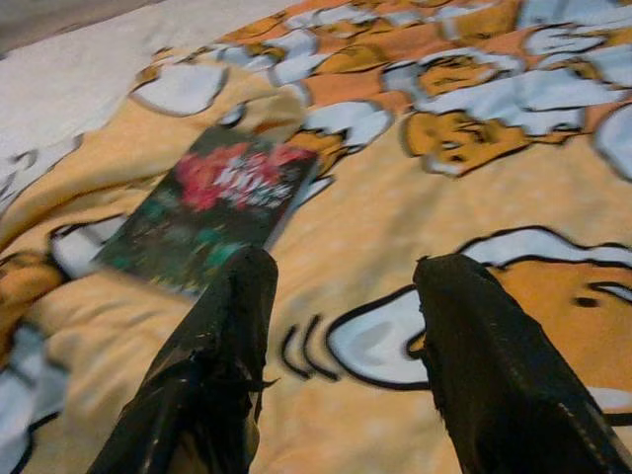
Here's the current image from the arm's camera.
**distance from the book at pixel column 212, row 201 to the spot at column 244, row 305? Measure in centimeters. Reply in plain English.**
The actual distance between the book at pixel column 212, row 201 and the spot at column 244, row 305 is close to 31.7 cm.

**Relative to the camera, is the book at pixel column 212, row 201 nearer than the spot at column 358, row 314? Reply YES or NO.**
NO.

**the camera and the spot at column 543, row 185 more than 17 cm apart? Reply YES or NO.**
YES.

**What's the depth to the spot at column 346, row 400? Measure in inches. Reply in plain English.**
The spot at column 346, row 400 has a depth from the camera of 9.0 in.

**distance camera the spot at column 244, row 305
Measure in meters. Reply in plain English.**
Looking through the camera, the spot at column 244, row 305 is about 0.079 m away.

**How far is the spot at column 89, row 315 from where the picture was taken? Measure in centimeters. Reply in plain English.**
In this image, the depth of the spot at column 89, row 315 is roughly 29.7 cm.

